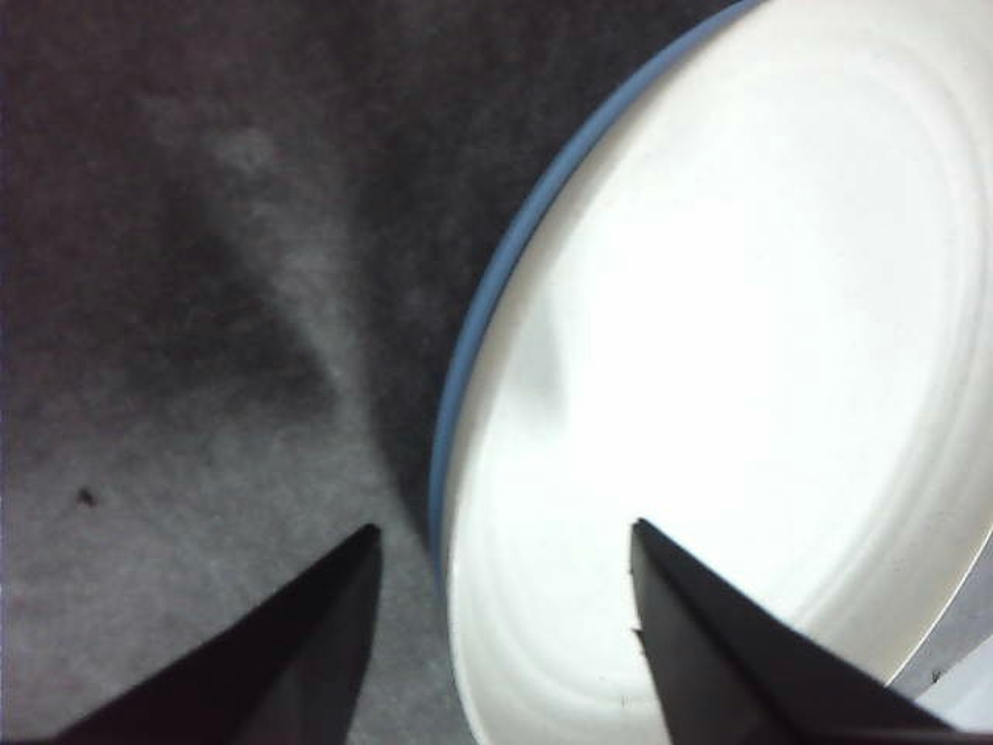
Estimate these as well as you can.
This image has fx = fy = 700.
The horizontal and vertical correction to target the white plate @ (736, 353) is 56 mm to the right and 14 mm up.
Measured along the approach axis, the fingertips are short of the white plate @ (736, 353) by 61 mm.
